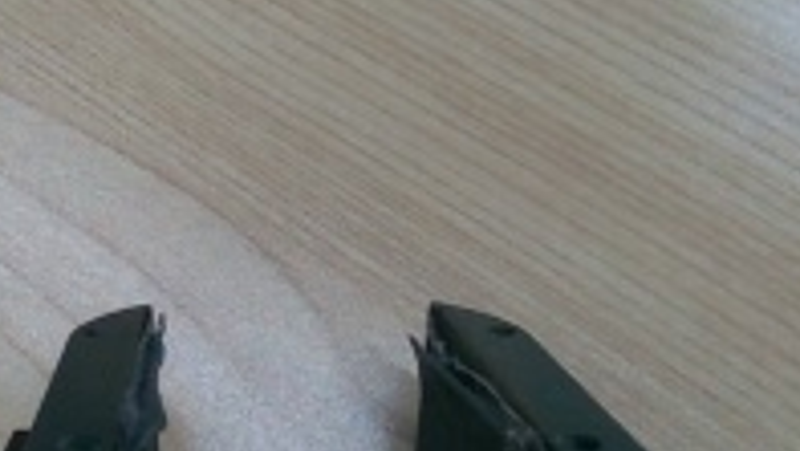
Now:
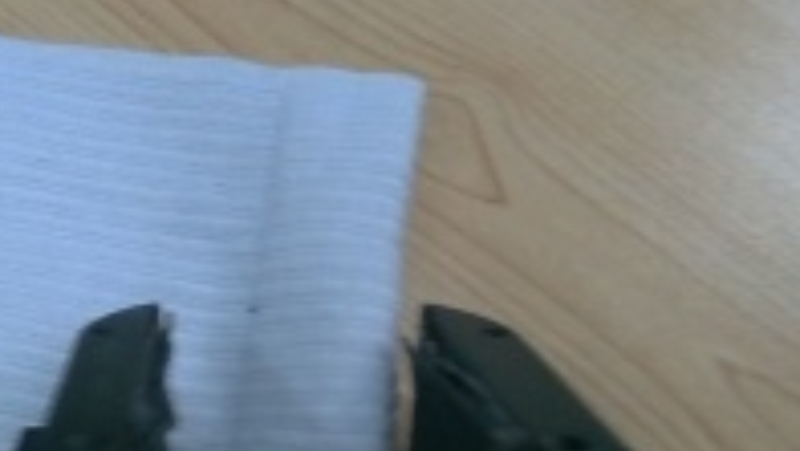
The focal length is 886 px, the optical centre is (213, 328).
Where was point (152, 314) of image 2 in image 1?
on the gripper
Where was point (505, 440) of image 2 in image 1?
on the gripper
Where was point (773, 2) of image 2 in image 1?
out of view
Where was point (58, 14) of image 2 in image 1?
out of view
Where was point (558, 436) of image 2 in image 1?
on the gripper
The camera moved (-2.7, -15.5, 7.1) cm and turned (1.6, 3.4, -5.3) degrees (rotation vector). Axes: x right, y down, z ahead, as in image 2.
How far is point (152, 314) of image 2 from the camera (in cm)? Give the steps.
Same point in image 1: it moves with the camera, so can't triangulate
Estimated depth ~ 9.4 cm
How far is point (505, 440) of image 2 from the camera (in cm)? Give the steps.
Same point in image 1: it moves with the camera, so can't triangulate
Estimated depth ~ 7.2 cm
